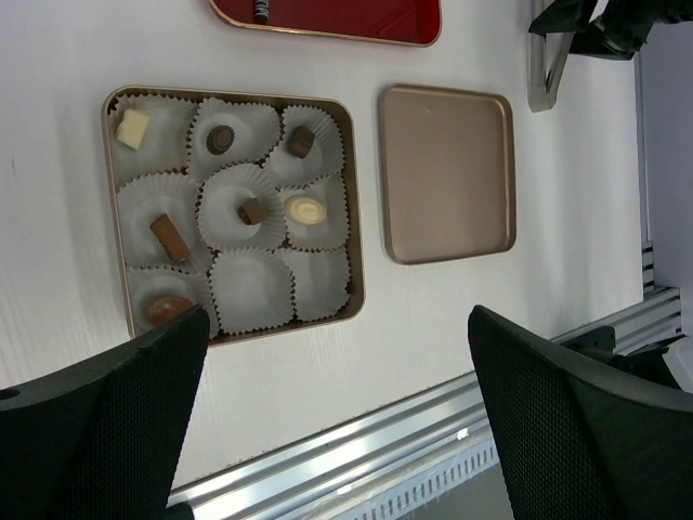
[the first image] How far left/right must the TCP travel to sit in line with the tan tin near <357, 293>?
Right by 14mm.

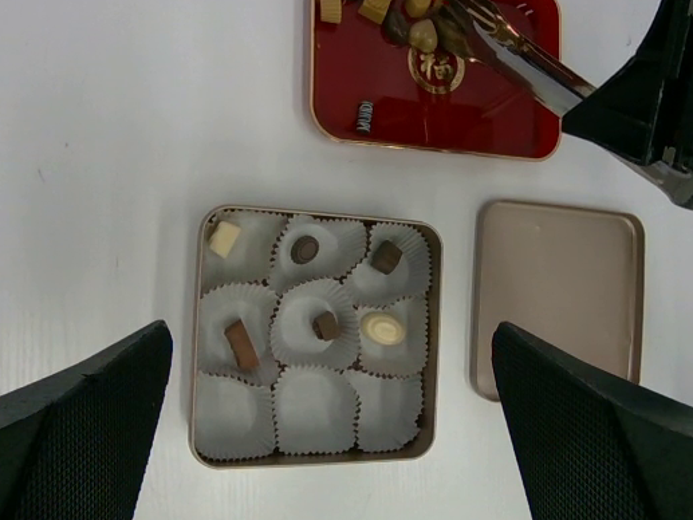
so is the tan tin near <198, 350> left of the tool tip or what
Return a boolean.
True

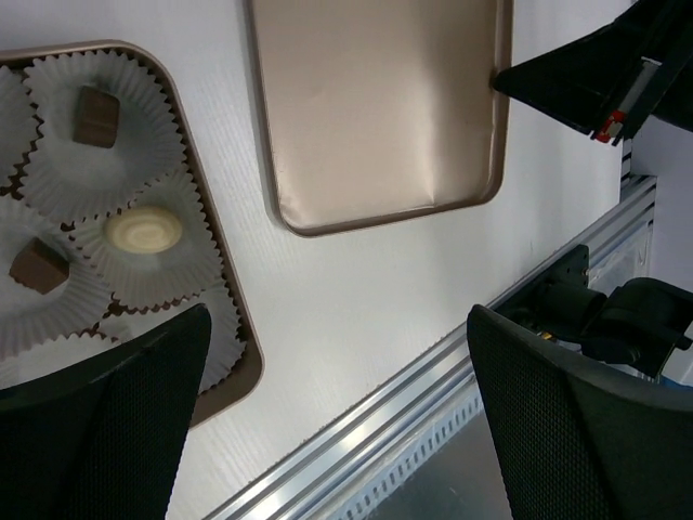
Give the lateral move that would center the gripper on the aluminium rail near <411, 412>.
Right by 68mm.

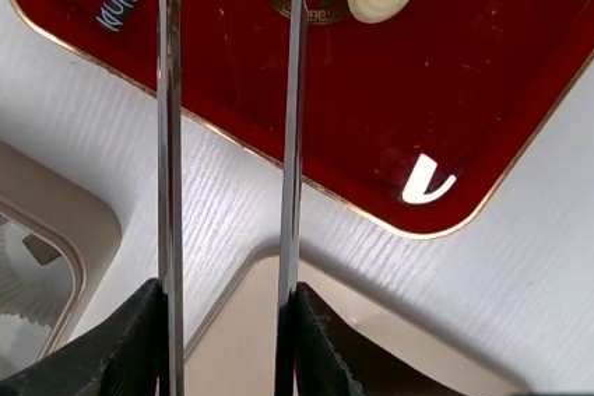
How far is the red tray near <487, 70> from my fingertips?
173mm.

